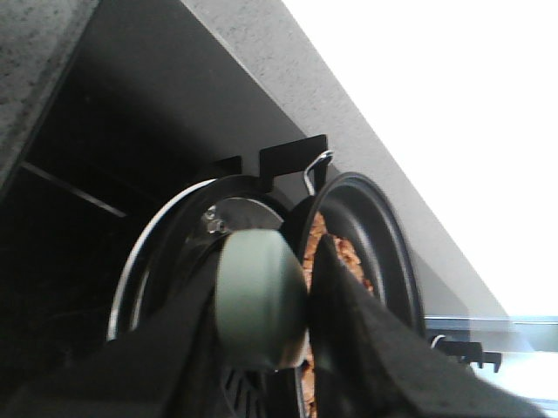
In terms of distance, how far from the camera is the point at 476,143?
51.2cm

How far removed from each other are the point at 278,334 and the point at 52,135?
0.478ft

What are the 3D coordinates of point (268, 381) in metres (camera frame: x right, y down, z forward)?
(-0.004, 0.074, 0.166)

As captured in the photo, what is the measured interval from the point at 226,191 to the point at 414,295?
0.481ft

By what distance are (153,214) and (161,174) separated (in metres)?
0.023

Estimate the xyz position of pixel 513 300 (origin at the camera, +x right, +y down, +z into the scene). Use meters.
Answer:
(0.554, 0.261, 1.019)

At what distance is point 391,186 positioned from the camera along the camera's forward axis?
540 millimetres

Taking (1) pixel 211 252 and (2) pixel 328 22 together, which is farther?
(2) pixel 328 22

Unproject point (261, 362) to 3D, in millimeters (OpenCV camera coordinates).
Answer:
(-4, 38, 95)

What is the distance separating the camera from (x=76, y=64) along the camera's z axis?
0.202 meters

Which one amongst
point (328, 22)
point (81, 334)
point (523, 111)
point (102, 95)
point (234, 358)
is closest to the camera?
point (234, 358)

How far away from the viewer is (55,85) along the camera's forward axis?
0.635ft

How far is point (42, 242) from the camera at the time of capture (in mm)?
176

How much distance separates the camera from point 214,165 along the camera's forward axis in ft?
0.890

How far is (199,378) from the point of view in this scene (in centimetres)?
7.7

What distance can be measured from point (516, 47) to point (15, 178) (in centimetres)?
39.6

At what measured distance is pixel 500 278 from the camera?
0.903 m

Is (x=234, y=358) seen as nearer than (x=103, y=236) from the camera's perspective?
Yes

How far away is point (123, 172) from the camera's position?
0.214 m

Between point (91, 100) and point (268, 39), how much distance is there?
0.185 m

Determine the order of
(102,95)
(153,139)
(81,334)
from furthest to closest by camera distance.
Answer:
(153,139)
(102,95)
(81,334)

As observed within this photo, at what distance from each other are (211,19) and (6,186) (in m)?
0.181
